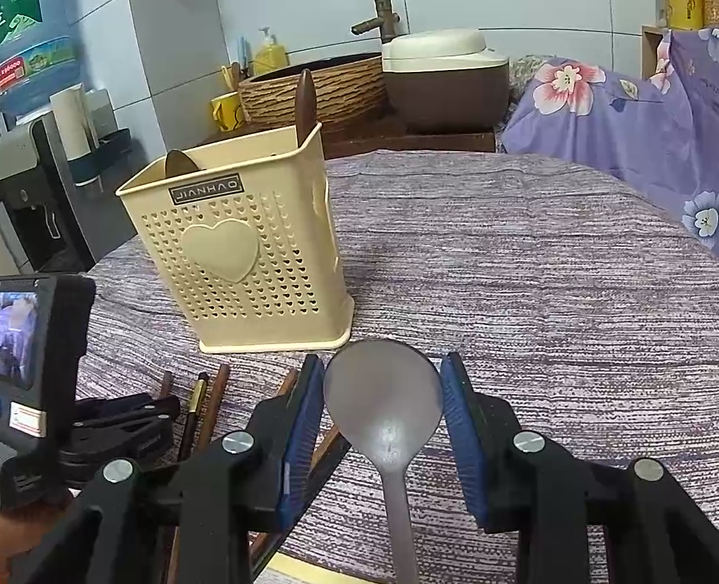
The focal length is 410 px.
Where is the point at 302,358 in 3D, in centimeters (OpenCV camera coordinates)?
(-4.3, 5.0, 30.6)

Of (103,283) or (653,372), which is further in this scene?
(103,283)

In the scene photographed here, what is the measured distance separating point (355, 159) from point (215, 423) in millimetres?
489

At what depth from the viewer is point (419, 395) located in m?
0.117

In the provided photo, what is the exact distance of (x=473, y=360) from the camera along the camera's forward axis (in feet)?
0.894

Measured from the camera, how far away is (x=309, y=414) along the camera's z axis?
4.08 inches

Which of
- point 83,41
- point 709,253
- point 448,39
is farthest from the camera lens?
point 83,41

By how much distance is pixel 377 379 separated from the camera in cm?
12.0

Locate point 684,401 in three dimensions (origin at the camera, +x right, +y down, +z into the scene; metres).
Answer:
(0.207, 0.076, 0.196)

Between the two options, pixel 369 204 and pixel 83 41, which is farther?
pixel 83 41

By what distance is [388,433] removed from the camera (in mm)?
114

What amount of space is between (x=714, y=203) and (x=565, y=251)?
0.543m

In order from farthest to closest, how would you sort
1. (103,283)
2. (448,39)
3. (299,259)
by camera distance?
1. (448,39)
2. (103,283)
3. (299,259)

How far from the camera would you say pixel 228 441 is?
0.082m

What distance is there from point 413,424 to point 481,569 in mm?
117

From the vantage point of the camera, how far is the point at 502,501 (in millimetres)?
69

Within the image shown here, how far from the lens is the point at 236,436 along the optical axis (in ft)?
0.273

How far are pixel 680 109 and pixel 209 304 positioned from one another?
35.15 inches

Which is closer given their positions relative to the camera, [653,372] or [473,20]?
[653,372]

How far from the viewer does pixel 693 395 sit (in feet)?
0.643

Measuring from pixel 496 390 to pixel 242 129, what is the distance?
105.2 cm

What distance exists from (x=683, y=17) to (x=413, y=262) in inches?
37.38

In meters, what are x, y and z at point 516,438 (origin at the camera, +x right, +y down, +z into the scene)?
(0.033, 0.032, 0.080)
